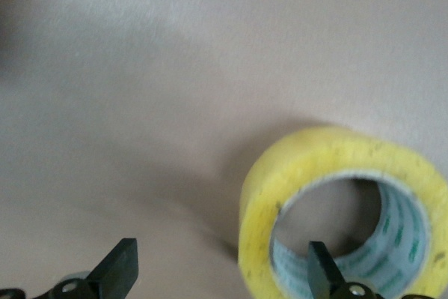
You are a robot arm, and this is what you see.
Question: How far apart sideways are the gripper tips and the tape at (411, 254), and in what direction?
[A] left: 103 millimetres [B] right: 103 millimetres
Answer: B

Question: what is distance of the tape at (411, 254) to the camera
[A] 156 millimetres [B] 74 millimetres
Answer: A

